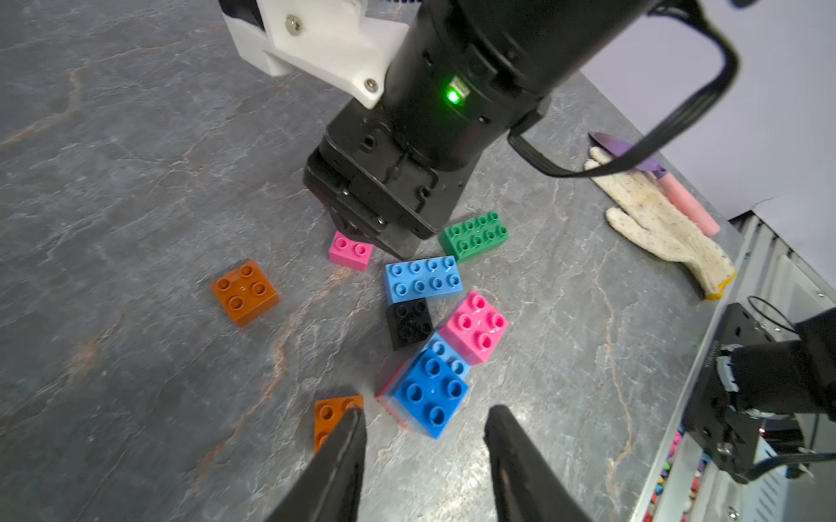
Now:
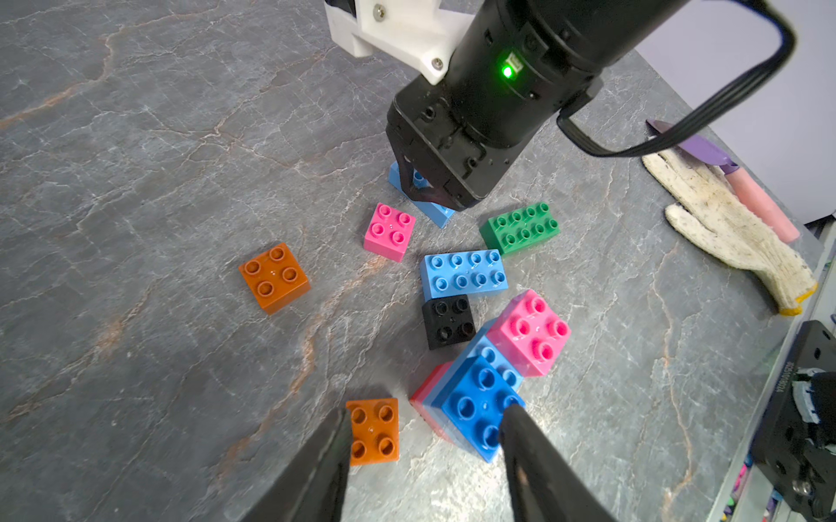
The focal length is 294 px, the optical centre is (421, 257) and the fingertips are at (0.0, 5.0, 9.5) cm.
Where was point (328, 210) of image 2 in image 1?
[295, 228]
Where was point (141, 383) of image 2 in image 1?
[117, 399]
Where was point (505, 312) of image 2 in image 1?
[453, 310]
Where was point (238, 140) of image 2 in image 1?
[206, 166]
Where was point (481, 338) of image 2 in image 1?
[433, 335]
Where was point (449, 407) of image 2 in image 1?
[400, 394]
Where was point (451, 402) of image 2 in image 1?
[402, 389]
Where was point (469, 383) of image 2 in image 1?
[418, 373]
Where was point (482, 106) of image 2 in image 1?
[427, 131]
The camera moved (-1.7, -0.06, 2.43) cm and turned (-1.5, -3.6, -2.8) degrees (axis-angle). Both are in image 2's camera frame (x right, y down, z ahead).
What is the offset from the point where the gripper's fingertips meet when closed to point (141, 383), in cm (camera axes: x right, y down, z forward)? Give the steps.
In image 1: (117, 399)
Lens distortion: small, but non-square pixels can throw off triangulation
Estimated depth ≈ 17.2 cm
Right of the camera ≈ -16.4 cm
Down from the camera ≈ 6.9 cm
From the fingertips = (right, down, depth) - fingertips = (-16.4, 6.9, 17.2) - (0.0, 5.0, 9.5) = (-16.4, 1.9, 7.7) cm
Between the fingers? no
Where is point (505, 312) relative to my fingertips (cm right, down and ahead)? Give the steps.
In image 1: (453, 310)
Lens distortion: small
Without the rotation = (453, 310) rotated by (1.5, 3.6, 2.8) degrees = (469, 304)
Disparity in x = 469 - 505 = -36 px
Pixels from centre = 469 - 421 = 48 px
Depth = (focal length * move right - pixels from centre * move ahead) / disparity = (294 * (-1.7) - 48 * 2.43) / (-36) = (-499.8 - 116.64) / (-36) = -616.44 / (-36) = 17.1 cm
Right of the camera ≈ 4.9 cm
Down from the camera ≈ 3.0 cm
From the fingertips = (right, down, depth) - fingertips = (4.9, 3.0, 17.1) - (0.0, 5.0, 9.5) = (4.9, -2.0, 7.6) cm
Between the fingers? no
